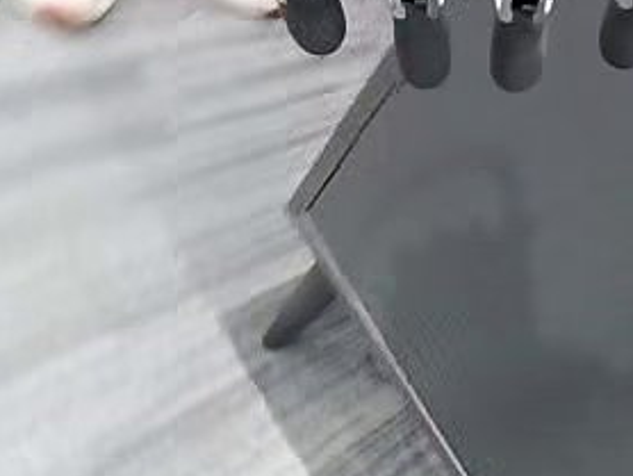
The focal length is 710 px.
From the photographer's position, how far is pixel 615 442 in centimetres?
40.1

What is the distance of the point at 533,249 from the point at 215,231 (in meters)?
0.422

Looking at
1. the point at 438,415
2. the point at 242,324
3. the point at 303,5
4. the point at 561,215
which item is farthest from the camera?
the point at 242,324

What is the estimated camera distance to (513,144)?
387 mm

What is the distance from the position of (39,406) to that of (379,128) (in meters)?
0.360

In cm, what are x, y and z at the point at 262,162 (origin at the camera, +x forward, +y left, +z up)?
(81.4, 5.7, 8.3)

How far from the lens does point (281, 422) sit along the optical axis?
2.273 ft

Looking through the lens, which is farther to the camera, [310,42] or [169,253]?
[169,253]

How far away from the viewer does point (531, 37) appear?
0.152 m

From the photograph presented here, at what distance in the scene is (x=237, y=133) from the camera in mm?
819

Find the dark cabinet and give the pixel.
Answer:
(629, 338)

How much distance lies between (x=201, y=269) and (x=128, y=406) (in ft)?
0.456

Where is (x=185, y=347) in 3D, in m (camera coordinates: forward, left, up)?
(0.696, 0.112, -0.097)

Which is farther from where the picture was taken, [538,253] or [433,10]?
[538,253]

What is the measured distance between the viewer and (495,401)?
0.484 meters

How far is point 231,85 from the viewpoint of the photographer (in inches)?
33.13

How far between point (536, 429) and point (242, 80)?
0.549 meters

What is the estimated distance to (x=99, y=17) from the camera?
819 mm
